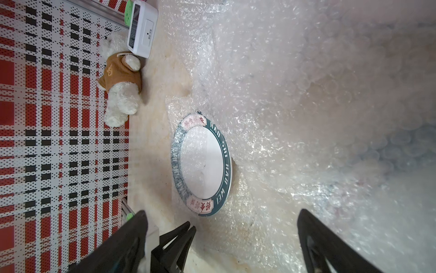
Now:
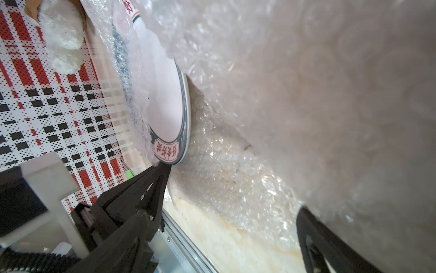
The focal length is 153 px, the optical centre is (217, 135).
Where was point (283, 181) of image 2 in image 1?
[280, 231]
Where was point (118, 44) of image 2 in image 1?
[179, 132]
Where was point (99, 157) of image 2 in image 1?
[104, 196]
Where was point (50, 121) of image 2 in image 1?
[76, 158]
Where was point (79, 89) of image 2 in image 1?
[109, 134]
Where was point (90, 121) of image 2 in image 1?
[108, 162]
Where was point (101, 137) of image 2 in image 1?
[112, 177]
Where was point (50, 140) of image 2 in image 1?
[69, 175]
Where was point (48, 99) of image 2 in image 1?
[82, 140]
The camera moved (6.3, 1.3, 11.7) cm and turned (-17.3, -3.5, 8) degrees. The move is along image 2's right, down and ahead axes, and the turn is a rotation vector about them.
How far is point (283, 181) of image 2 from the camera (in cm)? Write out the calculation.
In image 1: (280, 231)
Lens distortion: small, but non-square pixels can throw off triangulation
Estimated depth ≈ 9.6 cm
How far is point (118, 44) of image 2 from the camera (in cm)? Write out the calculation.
In image 1: (179, 132)
Lens distortion: small, but non-square pixels can throw off triangulation
Estimated depth ≈ 20.9 cm
